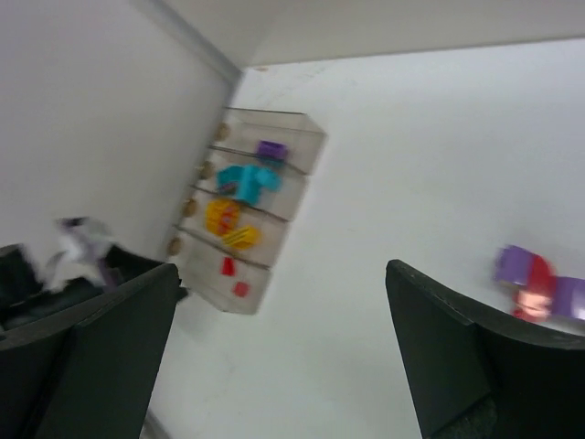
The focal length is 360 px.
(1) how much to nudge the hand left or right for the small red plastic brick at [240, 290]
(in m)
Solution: 0.076 m to the left
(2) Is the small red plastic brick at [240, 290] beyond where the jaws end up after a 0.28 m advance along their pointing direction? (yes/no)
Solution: no
